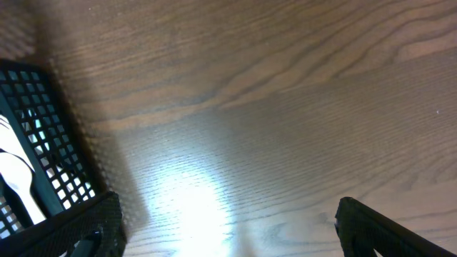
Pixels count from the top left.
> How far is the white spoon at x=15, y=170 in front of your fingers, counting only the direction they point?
Approx. 16.4 centimetres
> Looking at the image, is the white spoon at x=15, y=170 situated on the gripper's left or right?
Left
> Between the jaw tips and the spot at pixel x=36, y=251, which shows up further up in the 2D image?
The jaw tips
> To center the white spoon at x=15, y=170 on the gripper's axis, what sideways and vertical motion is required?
Left by 26.4 centimetres and down by 9.7 centimetres
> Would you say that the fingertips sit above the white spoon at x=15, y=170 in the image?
No
